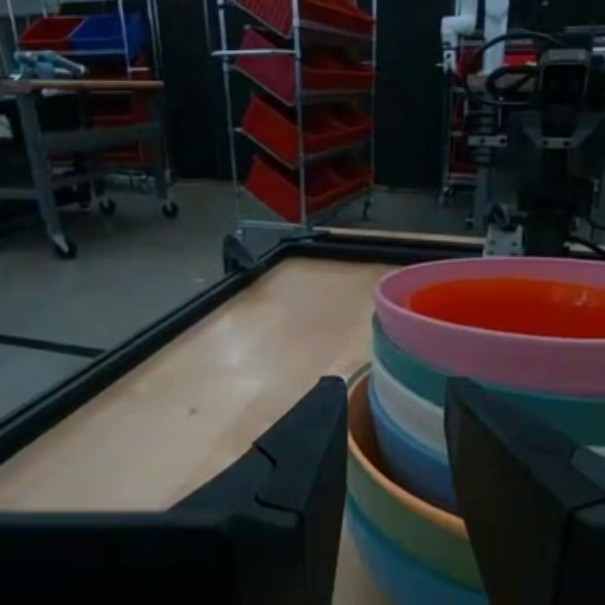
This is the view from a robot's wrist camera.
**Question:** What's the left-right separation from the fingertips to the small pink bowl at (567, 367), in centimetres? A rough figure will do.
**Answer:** With respect to the gripper tips, the lateral displacement of the small pink bowl at (567, 367) is 6 centimetres to the right.

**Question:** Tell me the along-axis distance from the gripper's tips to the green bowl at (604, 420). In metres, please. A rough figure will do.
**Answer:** Along where the gripper points, the separation between its tips and the green bowl at (604, 420) is 0.06 metres.

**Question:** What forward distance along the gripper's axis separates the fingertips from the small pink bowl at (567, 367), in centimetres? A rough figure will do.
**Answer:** Measured along the approach axis, the fingertips are short of the small pink bowl at (567, 367) by 6 centimetres.

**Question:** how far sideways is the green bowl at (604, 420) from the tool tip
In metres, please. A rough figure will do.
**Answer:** The left-right offset of the green bowl at (604, 420) with respect to the end effector is 0.07 metres to the right.

